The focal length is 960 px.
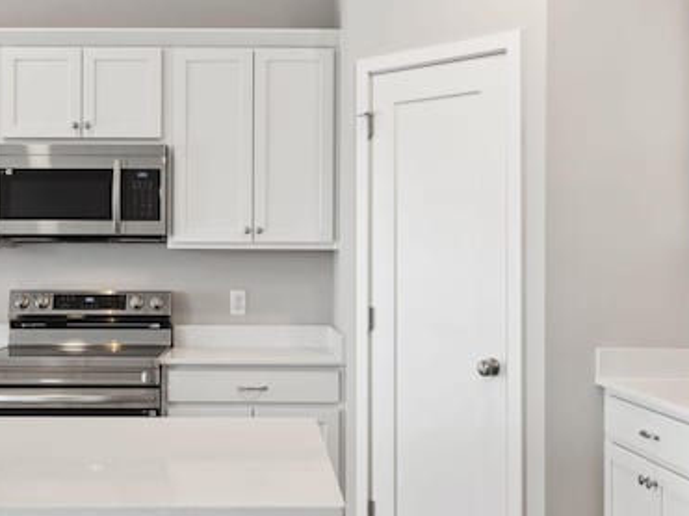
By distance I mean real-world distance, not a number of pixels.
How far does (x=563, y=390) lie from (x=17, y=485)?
205 centimetres

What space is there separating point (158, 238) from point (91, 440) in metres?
2.19

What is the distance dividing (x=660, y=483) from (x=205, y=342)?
229cm

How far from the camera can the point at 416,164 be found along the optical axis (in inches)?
142

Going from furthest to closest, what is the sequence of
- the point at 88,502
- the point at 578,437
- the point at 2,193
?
the point at 2,193 > the point at 578,437 > the point at 88,502

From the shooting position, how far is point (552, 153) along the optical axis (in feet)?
10.6

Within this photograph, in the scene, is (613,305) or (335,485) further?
(613,305)

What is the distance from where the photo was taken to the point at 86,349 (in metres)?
4.23

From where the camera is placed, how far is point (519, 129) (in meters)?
3.29

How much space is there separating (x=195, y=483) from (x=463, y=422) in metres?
1.89

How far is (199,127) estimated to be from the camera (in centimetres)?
413

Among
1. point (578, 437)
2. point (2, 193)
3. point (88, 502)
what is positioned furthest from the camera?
point (2, 193)

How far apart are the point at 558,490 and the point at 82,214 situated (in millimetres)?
2244

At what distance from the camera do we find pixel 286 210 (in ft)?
13.7

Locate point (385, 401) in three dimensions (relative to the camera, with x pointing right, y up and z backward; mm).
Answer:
(153, -548, -3666)

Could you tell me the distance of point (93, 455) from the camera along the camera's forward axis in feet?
6.37

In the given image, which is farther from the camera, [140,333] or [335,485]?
[140,333]

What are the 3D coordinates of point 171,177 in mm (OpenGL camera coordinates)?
(-755, 354, -4133)

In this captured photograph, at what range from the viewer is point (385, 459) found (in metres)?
3.66

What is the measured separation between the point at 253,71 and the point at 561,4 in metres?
1.43

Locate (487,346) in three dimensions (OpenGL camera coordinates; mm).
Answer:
(496, -308, -3395)

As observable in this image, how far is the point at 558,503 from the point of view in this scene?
324 cm

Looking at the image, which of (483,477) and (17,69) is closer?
(483,477)
